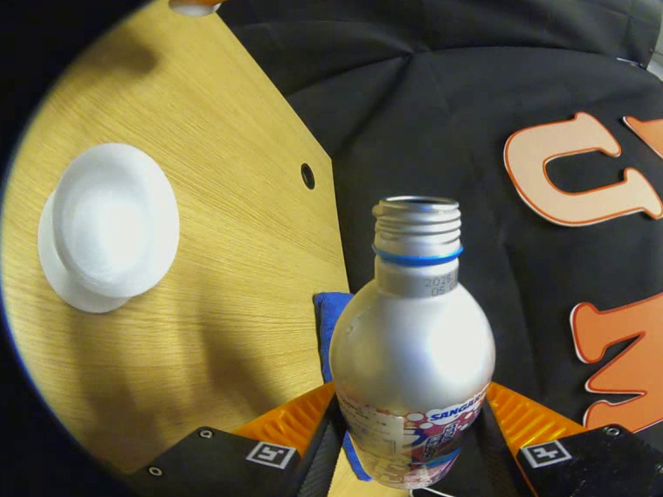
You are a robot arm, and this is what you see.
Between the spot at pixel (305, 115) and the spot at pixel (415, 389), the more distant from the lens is the spot at pixel (305, 115).
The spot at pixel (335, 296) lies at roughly 385 mm from the camera.
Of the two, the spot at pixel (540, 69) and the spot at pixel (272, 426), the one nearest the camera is the spot at pixel (272, 426).
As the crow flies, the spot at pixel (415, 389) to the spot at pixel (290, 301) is 271 mm.
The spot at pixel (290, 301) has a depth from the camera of 328 mm.
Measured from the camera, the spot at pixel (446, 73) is 526 mm away.
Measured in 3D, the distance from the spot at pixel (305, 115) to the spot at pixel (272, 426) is 758 mm.
